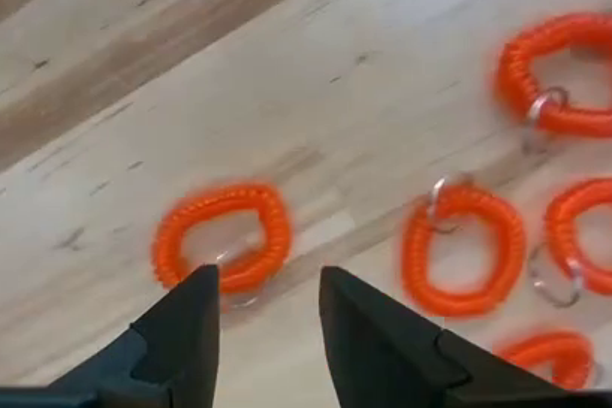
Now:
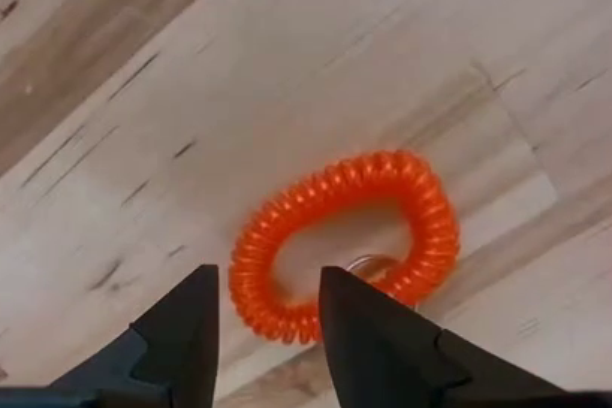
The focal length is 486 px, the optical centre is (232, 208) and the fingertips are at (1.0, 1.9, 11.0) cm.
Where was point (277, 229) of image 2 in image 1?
[184, 223]
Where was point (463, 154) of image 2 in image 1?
[301, 192]
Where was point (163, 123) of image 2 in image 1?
[124, 147]
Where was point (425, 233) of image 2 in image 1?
[271, 237]
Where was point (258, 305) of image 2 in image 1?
[166, 268]
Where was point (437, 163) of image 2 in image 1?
[285, 196]
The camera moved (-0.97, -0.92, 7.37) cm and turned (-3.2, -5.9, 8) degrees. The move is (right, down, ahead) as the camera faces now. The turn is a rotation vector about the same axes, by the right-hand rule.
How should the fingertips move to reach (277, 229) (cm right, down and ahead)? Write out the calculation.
Same point in image 1: (184, 223)
Lens distortion: small
Without the rotation = (184, 223) rotated by (3.2, 5.9, -8) degrees = (235, 199)
Shift in x = 235 - 277 = -42 px
Pixels from centre = 235 - 232 = 3 px
Depth = (focal length × move right - pixels from centre × move ahead) / shift = (486 × (-0.97) - 3 × 7.37) / (-42) = (-471.42 - 22.11) / (-42) = -493.53 / (-42) = 11.8 cm
Right of the camera = (x - centre x) × depth / focal length = (277 - 232) × 11.8 / 486 = 1.1 cm
Down from the camera = (y - centre y) × depth / focal length = (229 - 208) × 11.8 / 486 = 0.5 cm
From the fingertips = (right, down, depth) - fingertips = (1.1, 0.5, 11.8) - (1.0, 1.9, 11.0) = (0.1, -1.4, 0.8) cm
Between the fingers? maybe
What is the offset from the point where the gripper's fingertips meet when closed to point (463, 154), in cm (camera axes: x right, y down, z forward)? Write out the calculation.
Same point in image 1: (301, 192)
Lens distortion: small
Without the rotation = (301, 192) rotated by (3.2, 5.9, -8) degrees = (348, 151)
Shift in x = 348 - 463 = -115 px
Pixels from centre = 348 - 232 = 116 px
Depth = (focal length × move right - pixels from centre × move ahead) / shift = (486 × (-0.97) - 116 × 7.37) / (-115) = (-471.42 - 854.92) / (-115) = -1326.34 / (-115) = 11.5 cm
Right of the camera = (x - centre x) × depth / focal length = (463 - 232) × 11.5 / 486 = 5.5 cm
Down from the camera = (y - centre y) × depth / focal length = (154 - 208) × 11.5 / 486 = -1.3 cm
From the fingertips = (right, down, depth) - fingertips = (5.5, -1.3, 11.5) - (1.0, 1.9, 11.0) = (4.5, -3.2, 0.5) cm
Between the fingers? no
